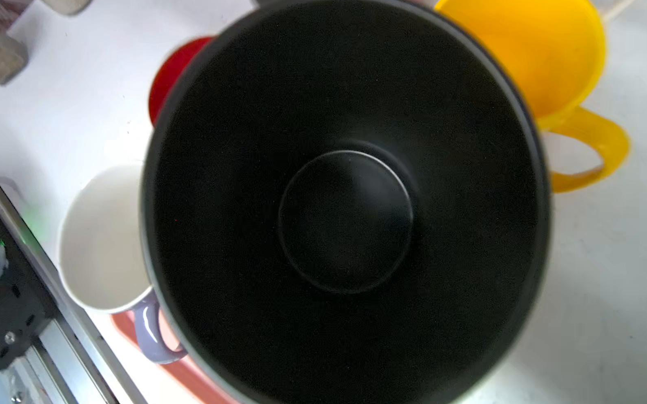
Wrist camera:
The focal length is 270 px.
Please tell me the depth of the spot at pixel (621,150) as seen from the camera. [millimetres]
Roughly 128 mm from the viewpoint.
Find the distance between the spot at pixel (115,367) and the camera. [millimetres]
Depth: 246 mm.
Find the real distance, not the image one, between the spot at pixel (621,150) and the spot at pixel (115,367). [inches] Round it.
~15 in
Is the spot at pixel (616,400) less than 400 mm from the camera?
yes
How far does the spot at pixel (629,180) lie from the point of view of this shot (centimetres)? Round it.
20 cm from the camera.
